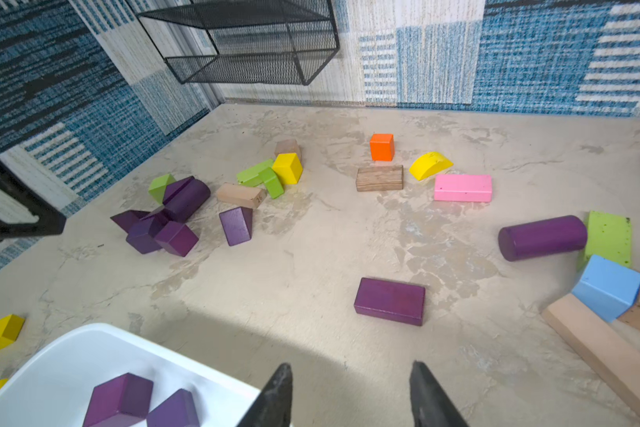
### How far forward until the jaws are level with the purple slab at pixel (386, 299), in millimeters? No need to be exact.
about 120 mm

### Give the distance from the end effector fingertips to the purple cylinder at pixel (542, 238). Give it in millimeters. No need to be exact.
about 215 mm

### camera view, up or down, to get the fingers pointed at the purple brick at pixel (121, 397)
down

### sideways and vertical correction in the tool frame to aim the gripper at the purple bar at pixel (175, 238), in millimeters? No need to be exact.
218 mm to the left / 62 mm down

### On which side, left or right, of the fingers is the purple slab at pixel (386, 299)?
right

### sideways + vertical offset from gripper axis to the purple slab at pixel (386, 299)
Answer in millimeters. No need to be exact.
28 mm to the right / 65 mm down

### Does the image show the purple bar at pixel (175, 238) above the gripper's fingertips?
yes

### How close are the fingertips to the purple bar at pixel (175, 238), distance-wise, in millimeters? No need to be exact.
about 317 mm

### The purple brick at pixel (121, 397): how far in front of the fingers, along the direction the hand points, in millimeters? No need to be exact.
about 66 mm

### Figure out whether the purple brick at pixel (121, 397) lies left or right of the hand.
left

